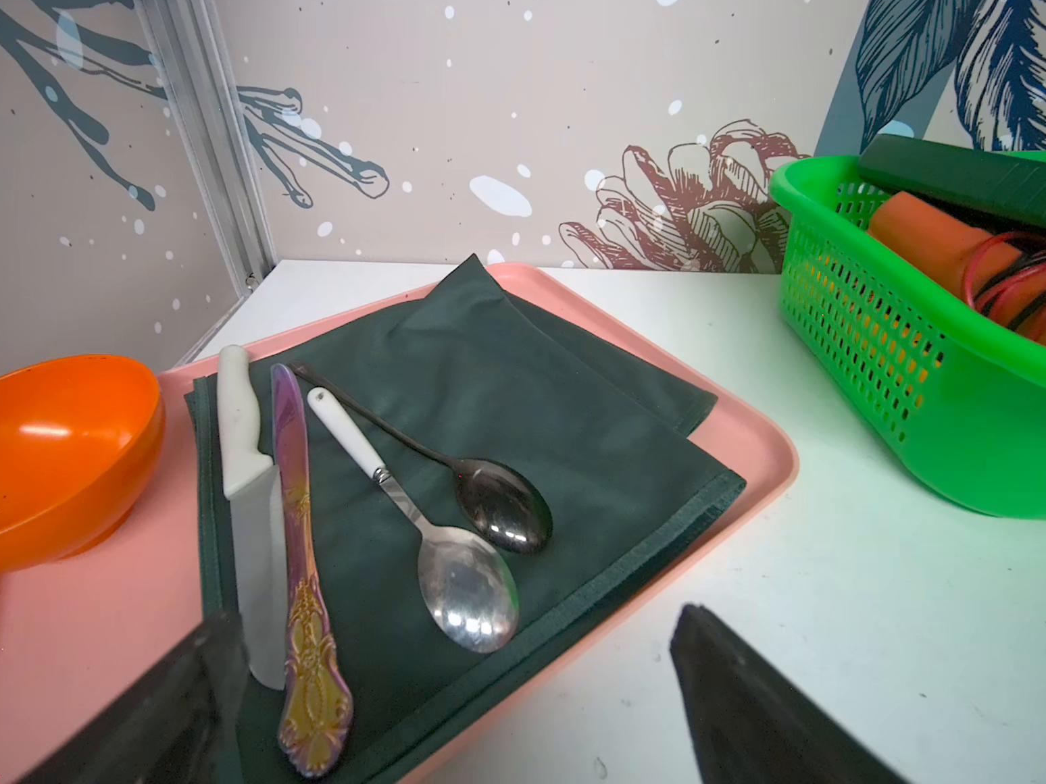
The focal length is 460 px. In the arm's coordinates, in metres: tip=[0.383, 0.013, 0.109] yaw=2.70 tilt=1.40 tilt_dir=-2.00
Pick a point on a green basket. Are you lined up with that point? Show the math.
Green basket: pixel (992, 414)
Spot straight below the gripper: (467, 777)
Gap right in the image ≈ 0.222 m
Gap up in the image ≈ 0.096 m
Image right, in the arm's axes = (cos(yaw), sin(yaw)) = (cos(2.70), sin(2.70)) = (-0.904, 0.427)
Image up, in the arm's axes = (-sin(yaw), cos(yaw)) = (-0.427, -0.904)
Move = gap right · image right + gap up · image up = 0.222 · (-0.904, 0.427) + 0.096 · (-0.427, -0.904) = (-0.242, 0.008) m
New position = tip + move = (0.383, 0.013) + (-0.242, 0.008) = (0.141, 0.021) m
Distance to move = √((-0.242)² + 0.008²) = 0.242 m
Lined up (within 0.02 m)? 0.242 ≥ 0.02, so no
